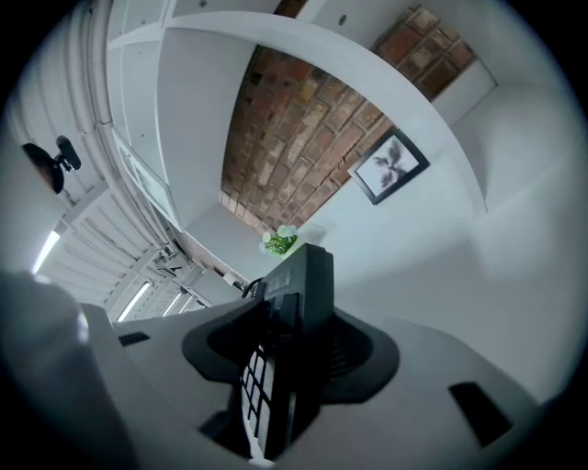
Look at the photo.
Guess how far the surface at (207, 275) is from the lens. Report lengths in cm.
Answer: About 231 cm.
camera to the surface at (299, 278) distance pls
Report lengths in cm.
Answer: About 9 cm.
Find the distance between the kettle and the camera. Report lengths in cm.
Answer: No kettle visible.
